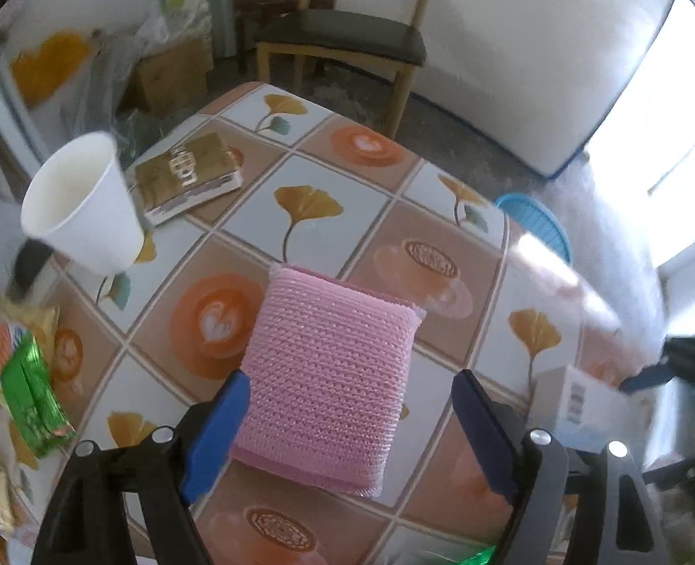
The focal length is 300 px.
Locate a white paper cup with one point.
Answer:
(81, 203)

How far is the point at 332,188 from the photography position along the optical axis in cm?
22.6

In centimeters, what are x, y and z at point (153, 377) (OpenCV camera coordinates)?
(-11.9, 5.7, 15.0)

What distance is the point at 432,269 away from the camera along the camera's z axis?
0.21 metres

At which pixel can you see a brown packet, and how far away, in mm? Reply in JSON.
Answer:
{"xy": [185, 173], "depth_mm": 182}

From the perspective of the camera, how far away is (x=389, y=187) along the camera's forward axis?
23.5 centimetres

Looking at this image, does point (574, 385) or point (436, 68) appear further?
point (436, 68)

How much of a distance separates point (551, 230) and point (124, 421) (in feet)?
2.86

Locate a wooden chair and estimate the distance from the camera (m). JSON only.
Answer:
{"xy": [347, 50], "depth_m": 0.520}

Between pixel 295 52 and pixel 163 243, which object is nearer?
pixel 163 243

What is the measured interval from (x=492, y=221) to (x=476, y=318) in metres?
0.10

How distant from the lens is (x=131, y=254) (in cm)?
17.1

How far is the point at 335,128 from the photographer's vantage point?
26.2cm

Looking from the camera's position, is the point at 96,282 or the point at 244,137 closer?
the point at 96,282

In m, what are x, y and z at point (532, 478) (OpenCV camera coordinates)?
(0.043, 0.045, 0.049)

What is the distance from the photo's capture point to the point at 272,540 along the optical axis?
11.9 centimetres

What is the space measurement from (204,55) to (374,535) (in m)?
1.42

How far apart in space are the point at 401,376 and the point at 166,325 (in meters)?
0.14

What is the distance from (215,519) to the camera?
119mm

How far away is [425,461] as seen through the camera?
150 mm
